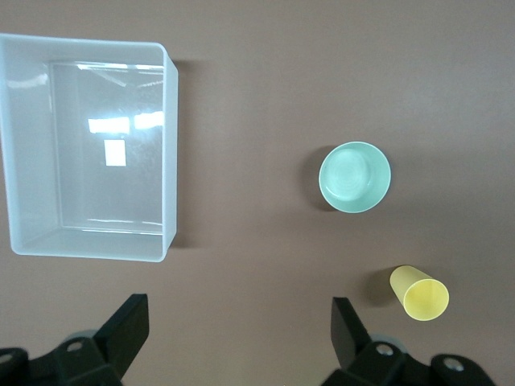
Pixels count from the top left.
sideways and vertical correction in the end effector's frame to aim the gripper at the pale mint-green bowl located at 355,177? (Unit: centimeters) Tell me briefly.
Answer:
Move the gripper 18.1 centimeters right and 6.2 centimeters up.
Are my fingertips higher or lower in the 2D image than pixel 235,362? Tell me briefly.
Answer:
In the 2D image, the fingertips appear higher than pixel 235,362.
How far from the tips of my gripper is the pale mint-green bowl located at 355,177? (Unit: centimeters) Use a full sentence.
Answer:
Right now, the pale mint-green bowl located at 355,177 is 44.9 centimeters from the gripper tips.
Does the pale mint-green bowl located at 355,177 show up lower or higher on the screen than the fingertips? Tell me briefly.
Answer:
The pale mint-green bowl located at 355,177 is higher in the picture.
